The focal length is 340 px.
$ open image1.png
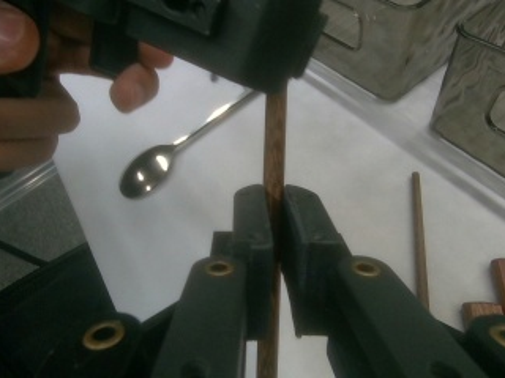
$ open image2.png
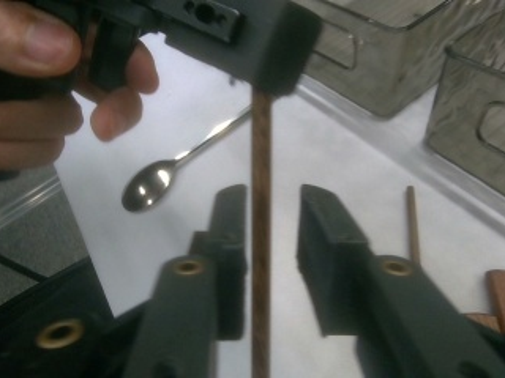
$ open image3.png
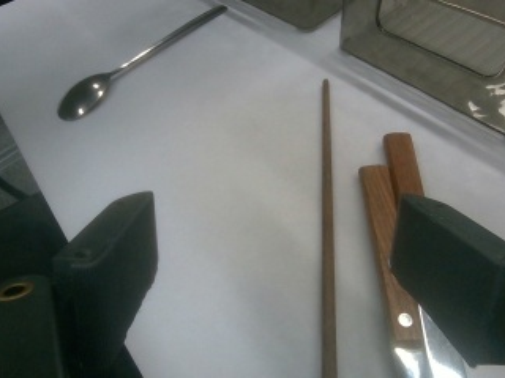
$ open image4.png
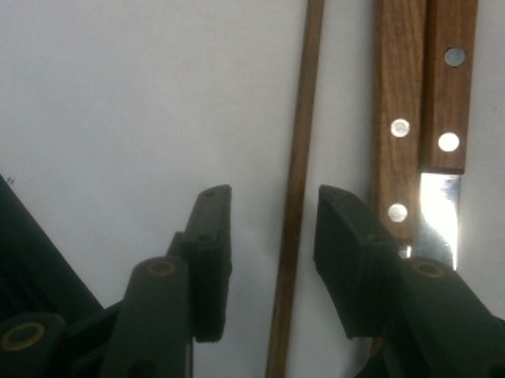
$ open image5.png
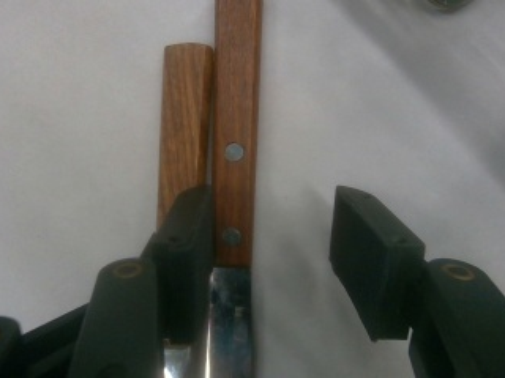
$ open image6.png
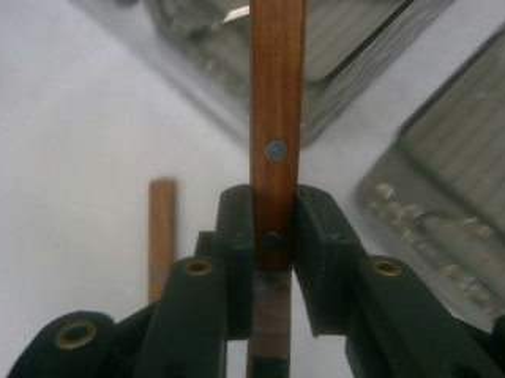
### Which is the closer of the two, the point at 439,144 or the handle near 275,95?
the handle near 275,95

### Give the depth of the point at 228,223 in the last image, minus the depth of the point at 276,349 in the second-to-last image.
-1.4 in

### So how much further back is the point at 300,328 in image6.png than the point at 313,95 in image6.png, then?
approximately 1.3 in

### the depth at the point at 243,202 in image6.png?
approximately 3.4 in

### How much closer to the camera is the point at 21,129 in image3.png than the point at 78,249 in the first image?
4.3 in

